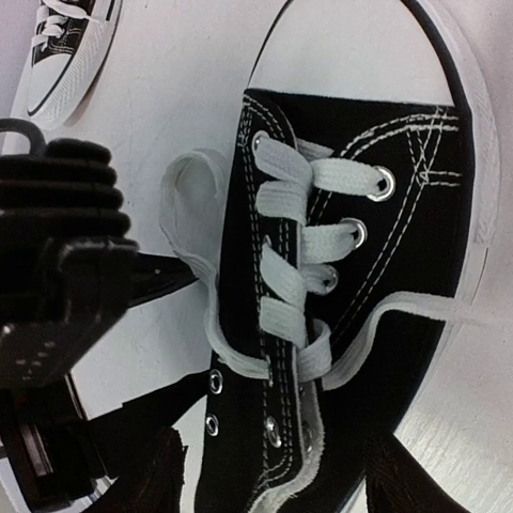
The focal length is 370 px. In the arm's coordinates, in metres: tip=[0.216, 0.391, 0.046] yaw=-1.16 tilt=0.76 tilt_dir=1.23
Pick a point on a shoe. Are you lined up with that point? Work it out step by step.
Shoe: pixel (74, 31)
Spot straight below the gripper: (286, 438)
Offset right in the image ≈ -0.200 m
Offset up in the image ≈ 0.235 m
Image right, in the arm's axes = (cos(yaw), sin(yaw)) = (cos(-1.16), sin(-1.16)) = (0.399, -0.917)
Image up, in the arm's axes = (-sin(yaw), cos(yaw)) = (0.917, 0.399)
Move = offset right * image right + offset up * image up = -0.200 * (0.399, -0.917) + 0.235 * (0.917, 0.399) = (0.136, 0.277) m
Goal = tip + move = (0.216, 0.391) + (0.136, 0.277) = (0.352, 0.668) m
Length of the move = sqrt(0.136^2 + 0.277^2) = 0.309 m
Lined up (within 0.02 m)? 0.309 >= 0.02, so no
